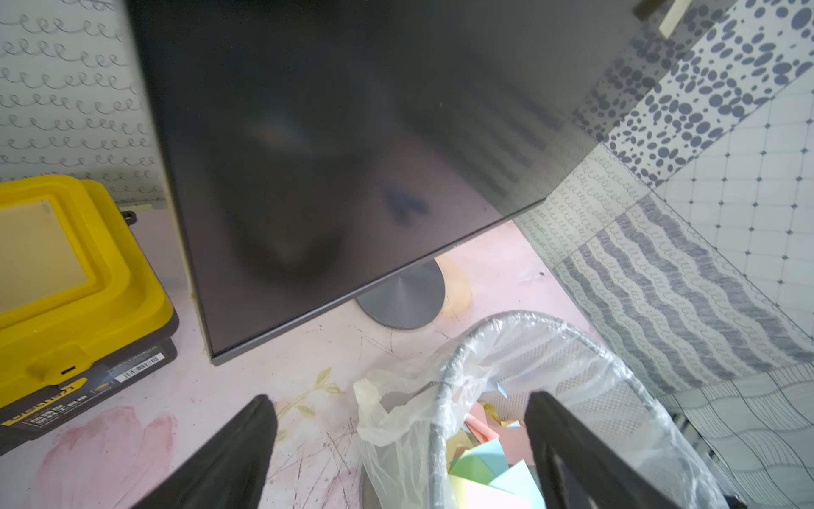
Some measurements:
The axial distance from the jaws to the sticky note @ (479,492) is 5.9 cm.
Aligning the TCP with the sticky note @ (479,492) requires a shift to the right.
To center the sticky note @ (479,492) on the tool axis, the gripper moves 6.2 cm to the right and 17.8 cm down.
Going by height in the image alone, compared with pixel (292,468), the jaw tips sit higher.
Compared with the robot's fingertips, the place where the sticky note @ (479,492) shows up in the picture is lower.
